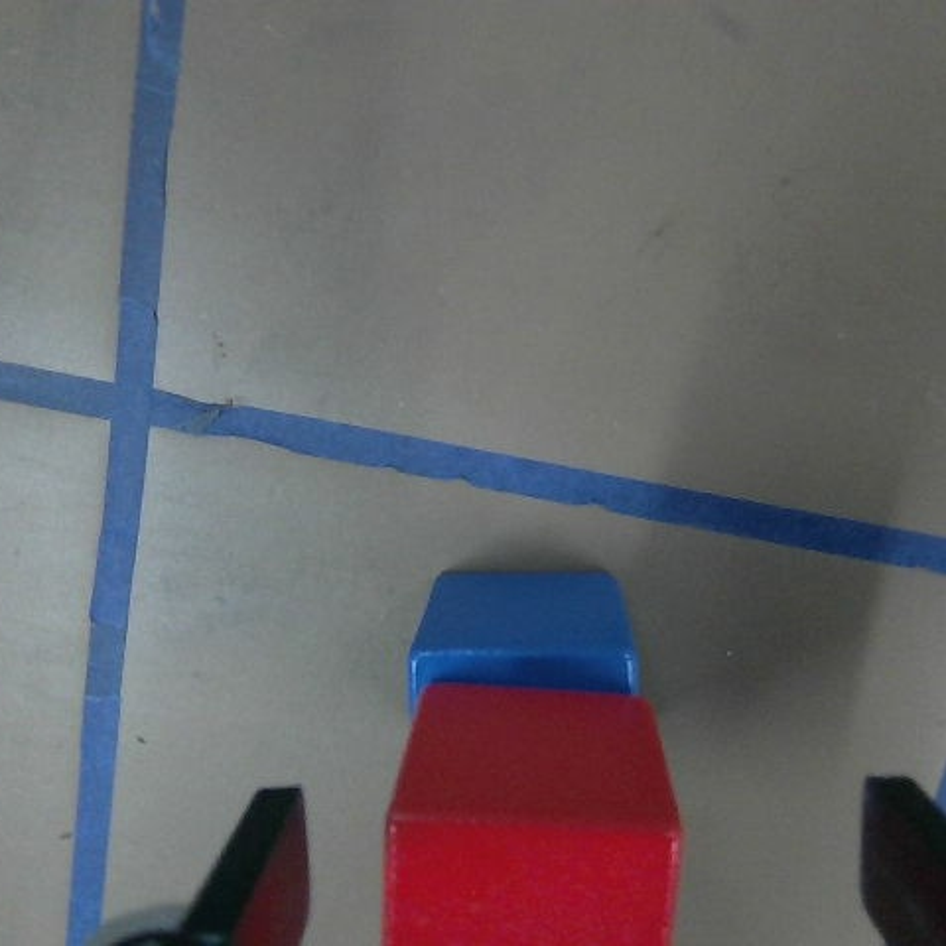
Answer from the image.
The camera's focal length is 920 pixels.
Operator: How far away is the red block located at (535, 826) from the hand's fingertips? No need to be exact.
Robot: 12 mm
Operator: Which gripper-frame move puts the fingers right at the blue block located at (509, 629)? No need to be exact.
Robot: 12 mm to the left / 17 mm up / 49 mm forward
